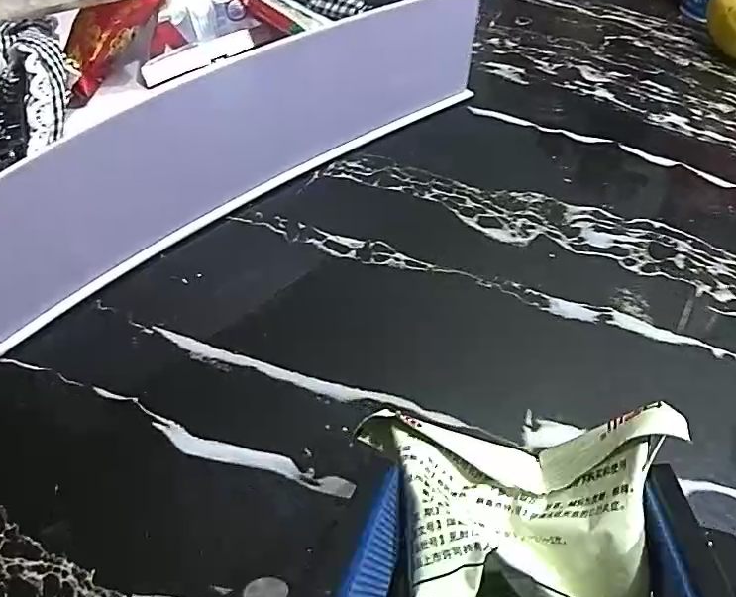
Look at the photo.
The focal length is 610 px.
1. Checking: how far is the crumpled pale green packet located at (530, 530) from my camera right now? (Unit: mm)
It's 99 millimeters away.
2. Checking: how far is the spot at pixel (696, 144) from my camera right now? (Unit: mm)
It's 251 millimeters away.
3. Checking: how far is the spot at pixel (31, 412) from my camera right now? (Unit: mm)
It's 170 millimeters away.
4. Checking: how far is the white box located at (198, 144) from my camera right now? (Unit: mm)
It's 192 millimeters away.
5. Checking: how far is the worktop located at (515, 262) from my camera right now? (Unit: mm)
It's 203 millimeters away.
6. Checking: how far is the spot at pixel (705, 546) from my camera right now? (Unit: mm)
It's 77 millimeters away.
